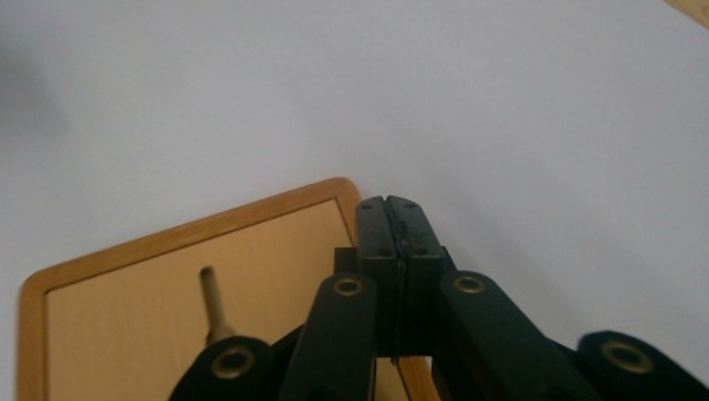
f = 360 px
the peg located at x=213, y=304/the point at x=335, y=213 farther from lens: The point at x=335, y=213.
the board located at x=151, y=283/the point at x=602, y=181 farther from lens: The point at x=602, y=181.
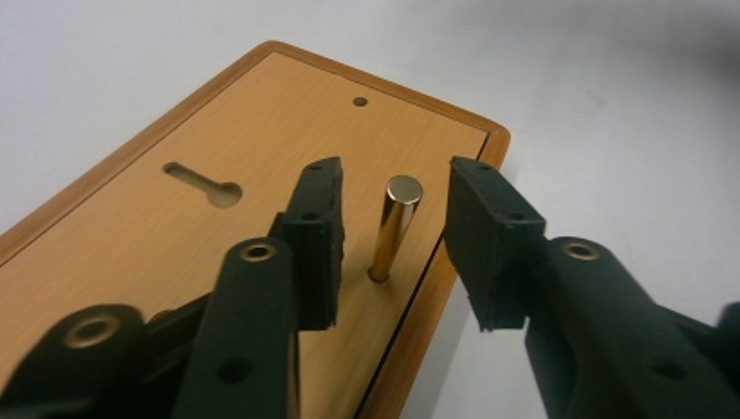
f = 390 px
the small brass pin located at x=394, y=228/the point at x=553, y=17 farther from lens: The point at x=553, y=17.
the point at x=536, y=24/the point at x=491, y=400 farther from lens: The point at x=536, y=24.
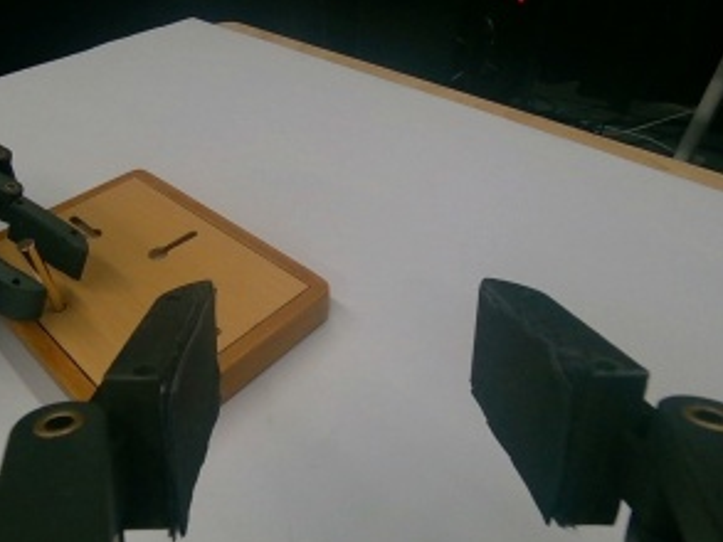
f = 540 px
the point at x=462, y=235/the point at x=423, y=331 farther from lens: The point at x=462, y=235.
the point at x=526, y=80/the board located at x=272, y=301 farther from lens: The point at x=526, y=80.
